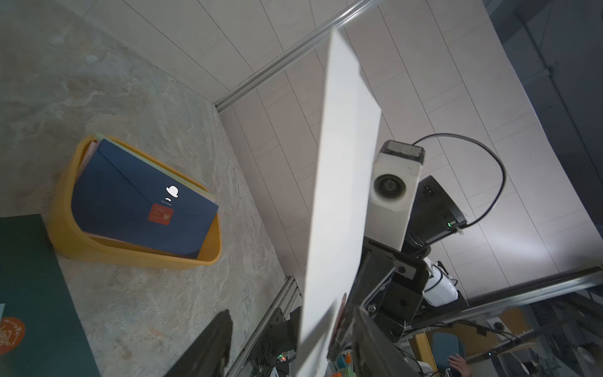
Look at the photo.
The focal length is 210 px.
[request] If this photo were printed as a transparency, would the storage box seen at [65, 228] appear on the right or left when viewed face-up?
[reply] Left
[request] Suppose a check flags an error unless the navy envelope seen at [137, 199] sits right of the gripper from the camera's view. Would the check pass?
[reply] No
